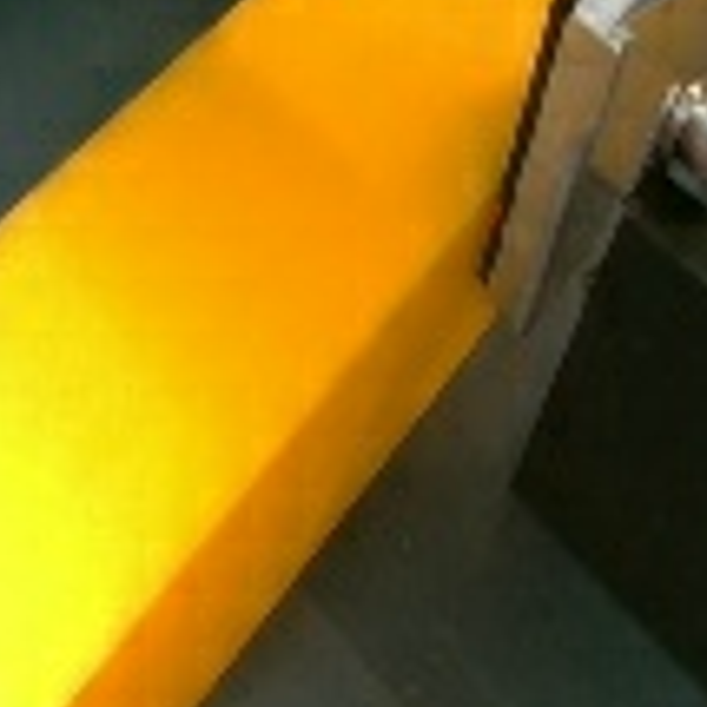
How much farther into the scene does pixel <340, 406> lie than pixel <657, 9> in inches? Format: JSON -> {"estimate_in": 0.9}
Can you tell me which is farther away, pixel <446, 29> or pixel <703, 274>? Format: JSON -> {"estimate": "pixel <446, 29>"}
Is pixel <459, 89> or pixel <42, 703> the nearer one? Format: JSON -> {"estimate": "pixel <42, 703>"}
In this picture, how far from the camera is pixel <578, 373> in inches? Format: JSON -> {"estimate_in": 5.0}
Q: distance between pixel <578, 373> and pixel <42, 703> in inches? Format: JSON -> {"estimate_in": 2.7}
